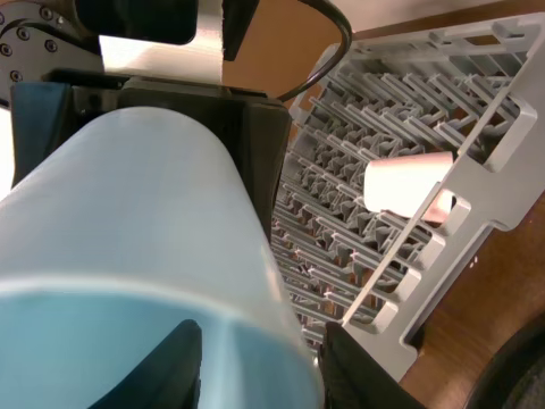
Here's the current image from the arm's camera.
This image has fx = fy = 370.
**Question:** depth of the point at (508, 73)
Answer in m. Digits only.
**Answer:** 0.421

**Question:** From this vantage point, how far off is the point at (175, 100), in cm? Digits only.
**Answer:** 14.7

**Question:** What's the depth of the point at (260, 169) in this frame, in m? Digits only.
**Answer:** 0.143

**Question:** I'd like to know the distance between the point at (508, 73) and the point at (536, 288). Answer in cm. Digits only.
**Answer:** 24.1

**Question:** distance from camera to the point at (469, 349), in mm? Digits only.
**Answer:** 354

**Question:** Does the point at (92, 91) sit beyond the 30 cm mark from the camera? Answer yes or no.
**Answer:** no

